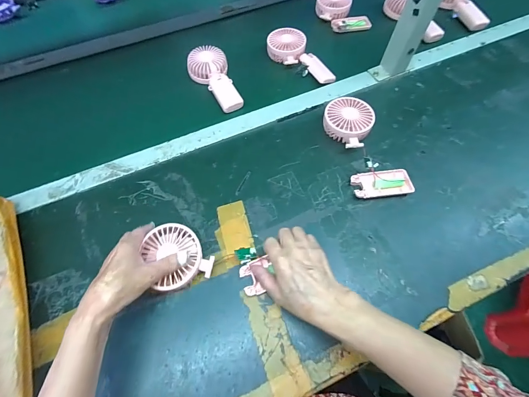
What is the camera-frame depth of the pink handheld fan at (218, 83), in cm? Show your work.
Opposite edges: (199, 46), (226, 113)
True span across the line of sight ≈ 15.6 cm
Span in the image = √((226 - 199)² + (113 - 46)²) = 72 px
Focal length ≈ 280 px
Depth = focal length × true span / span in the image = 280 × 15.6 / 72 = 60.7 cm
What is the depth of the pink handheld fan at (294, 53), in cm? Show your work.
Opposite edges: (266, 42), (335, 76)
True span across the line of sight ≈ 17.3 cm
Span in the image = √((335 - 266)² + (76 - 42)²) = 77 px
Depth = focal length × true span / span in the image = 280 × 17.3 / 77 = 62.9 cm
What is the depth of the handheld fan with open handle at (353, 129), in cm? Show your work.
Opposite edges: (339, 97), (389, 196)
True span across the line of sight ≈ 19.5 cm
Span in the image = √((389 - 339)² + (196 - 97)²) = 111 px
Depth = focal length × true span / span in the image = 280 × 19.5 / 111 = 49.2 cm
